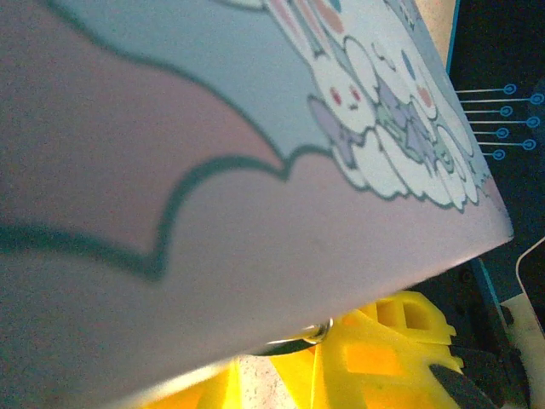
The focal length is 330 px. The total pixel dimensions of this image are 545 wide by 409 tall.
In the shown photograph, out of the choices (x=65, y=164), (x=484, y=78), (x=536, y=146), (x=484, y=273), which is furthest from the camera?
(x=484, y=78)

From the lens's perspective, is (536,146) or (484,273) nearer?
(484,273)

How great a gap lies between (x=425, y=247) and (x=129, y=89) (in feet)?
0.237

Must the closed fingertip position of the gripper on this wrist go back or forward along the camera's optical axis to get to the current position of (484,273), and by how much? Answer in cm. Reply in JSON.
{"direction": "forward", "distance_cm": 5.4}

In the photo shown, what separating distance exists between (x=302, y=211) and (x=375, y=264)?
0.072 feet

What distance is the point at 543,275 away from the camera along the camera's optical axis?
11.9 cm

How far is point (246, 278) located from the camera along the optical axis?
4.4 cm

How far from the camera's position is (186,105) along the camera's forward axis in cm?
5.3

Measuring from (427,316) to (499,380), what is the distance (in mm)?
31

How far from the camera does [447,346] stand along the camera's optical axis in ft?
0.395

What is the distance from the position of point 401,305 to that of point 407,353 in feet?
0.218

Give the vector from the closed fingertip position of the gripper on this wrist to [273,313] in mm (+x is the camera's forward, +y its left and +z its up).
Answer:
(-48, 1, 19)

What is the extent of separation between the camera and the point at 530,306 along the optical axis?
13.0 centimetres

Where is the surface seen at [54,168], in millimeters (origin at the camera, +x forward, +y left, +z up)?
(41, 27, 4)

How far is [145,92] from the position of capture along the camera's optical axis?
0.050 metres

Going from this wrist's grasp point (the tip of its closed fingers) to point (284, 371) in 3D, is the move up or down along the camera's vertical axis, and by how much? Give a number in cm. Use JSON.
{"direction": "down", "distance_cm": 2.6}

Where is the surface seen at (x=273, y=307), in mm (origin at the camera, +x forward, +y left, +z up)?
(45, 0, -14)

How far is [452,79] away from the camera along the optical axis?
0.605 metres

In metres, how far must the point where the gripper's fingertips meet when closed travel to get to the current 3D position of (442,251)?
0.049

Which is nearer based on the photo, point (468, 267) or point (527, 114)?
point (468, 267)

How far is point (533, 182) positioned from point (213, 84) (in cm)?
64.5

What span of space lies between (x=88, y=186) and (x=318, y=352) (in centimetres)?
5.4

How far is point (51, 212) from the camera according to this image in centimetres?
4.0

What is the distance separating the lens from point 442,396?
0.174 ft

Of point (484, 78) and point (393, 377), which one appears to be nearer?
point (393, 377)

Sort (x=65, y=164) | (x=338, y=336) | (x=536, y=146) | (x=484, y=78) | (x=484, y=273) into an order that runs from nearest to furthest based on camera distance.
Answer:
(x=65, y=164) → (x=338, y=336) → (x=484, y=273) → (x=536, y=146) → (x=484, y=78)

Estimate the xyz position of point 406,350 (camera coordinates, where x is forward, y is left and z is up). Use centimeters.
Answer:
(6.7, -2.7, -3.0)
